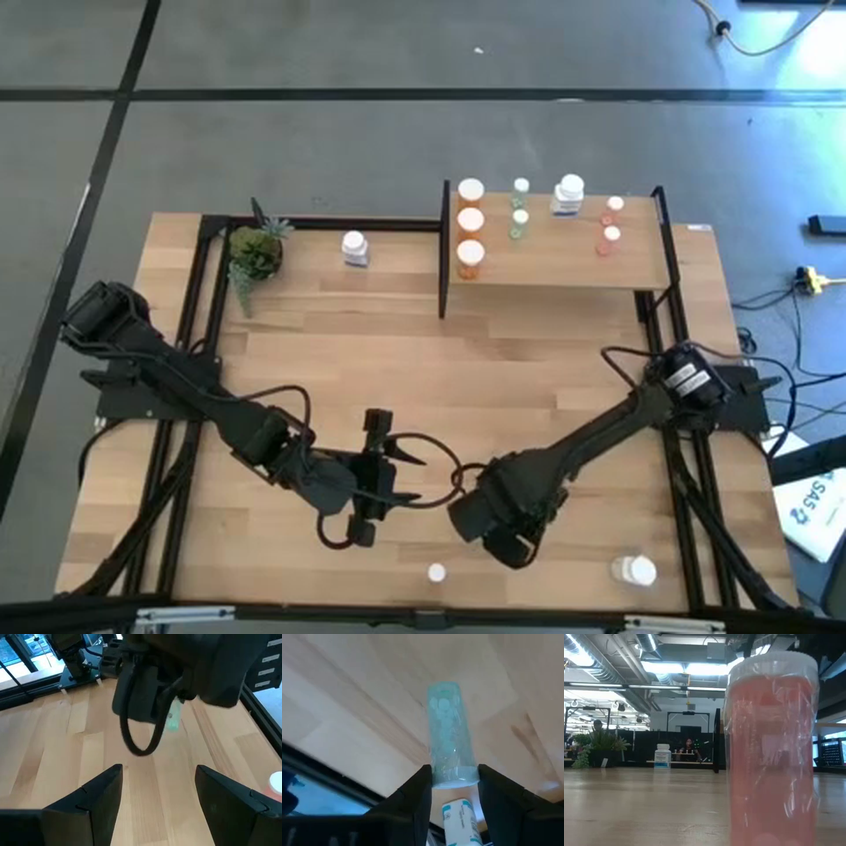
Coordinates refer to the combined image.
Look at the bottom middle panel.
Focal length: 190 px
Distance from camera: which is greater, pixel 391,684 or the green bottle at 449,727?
Pixel 391,684.
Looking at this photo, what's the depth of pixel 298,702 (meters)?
0.157 m.
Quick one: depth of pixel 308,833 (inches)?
1.5 in.
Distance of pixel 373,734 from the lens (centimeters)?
17.8 cm.
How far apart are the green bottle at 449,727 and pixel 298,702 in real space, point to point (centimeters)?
12.4 cm.
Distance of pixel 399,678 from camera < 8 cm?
No.
